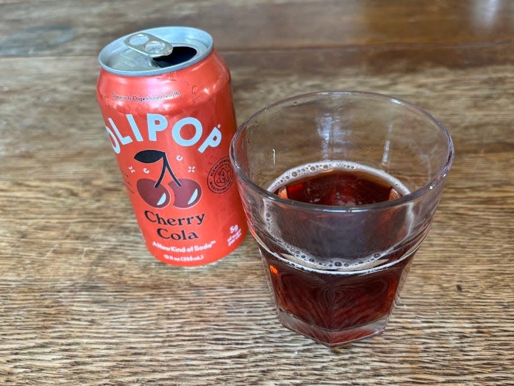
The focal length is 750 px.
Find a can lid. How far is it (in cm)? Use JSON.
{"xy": [156, 50], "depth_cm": 34.5}
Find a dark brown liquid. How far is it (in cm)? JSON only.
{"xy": [334, 279], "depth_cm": 32.3}
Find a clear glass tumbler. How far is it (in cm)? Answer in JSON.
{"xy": [334, 205], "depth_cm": 34.9}
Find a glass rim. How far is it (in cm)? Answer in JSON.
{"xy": [333, 208], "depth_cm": 29.2}
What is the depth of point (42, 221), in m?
0.41
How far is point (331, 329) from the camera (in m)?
0.34
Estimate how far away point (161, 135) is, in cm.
34.0
